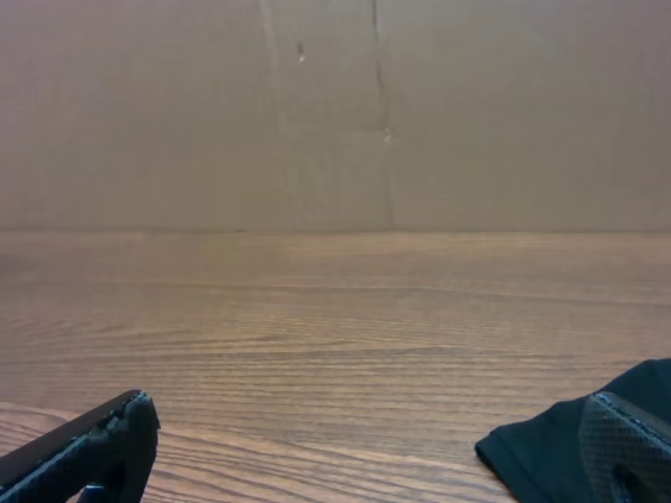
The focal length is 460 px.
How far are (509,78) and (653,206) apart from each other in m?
0.241

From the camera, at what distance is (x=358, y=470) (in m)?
0.301

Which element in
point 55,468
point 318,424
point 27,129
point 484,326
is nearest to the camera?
point 55,468

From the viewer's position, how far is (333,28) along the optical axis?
55.7cm

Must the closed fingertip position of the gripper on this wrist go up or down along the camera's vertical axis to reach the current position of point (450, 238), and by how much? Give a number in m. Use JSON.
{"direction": "up", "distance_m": 0.052}

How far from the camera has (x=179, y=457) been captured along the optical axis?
33.3 cm

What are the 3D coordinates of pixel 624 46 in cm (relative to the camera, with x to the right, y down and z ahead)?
(31.9, -22.7, 47.4)

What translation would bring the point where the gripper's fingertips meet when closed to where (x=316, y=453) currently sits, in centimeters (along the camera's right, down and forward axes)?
(-1.9, 10.7, 22.4)

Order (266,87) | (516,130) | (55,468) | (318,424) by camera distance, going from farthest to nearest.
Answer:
(266,87)
(516,130)
(318,424)
(55,468)

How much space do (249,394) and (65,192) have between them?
0.610 m

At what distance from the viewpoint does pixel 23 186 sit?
82.3 centimetres

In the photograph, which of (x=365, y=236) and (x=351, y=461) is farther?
(x=365, y=236)

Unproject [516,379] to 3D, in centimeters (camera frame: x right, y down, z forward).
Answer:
(14.6, 10.3, 35.4)

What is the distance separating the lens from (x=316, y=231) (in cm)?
68.8

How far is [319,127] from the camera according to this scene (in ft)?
2.022

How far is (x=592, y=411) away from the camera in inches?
3.44

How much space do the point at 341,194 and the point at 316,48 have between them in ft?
0.640

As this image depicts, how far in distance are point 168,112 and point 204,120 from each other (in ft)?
0.192

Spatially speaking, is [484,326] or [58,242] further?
[58,242]

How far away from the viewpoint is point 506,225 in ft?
1.969

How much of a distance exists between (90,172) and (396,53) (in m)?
0.533

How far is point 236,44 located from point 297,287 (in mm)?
330

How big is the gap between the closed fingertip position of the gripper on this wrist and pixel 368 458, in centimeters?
23.9

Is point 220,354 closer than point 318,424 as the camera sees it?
No

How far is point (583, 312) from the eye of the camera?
420 millimetres

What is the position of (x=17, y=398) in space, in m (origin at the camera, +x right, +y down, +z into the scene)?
(-0.280, 0.130, 0.420)

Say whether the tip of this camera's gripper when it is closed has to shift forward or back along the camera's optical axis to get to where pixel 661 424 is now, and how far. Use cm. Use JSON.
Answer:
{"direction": "back", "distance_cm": 2.3}
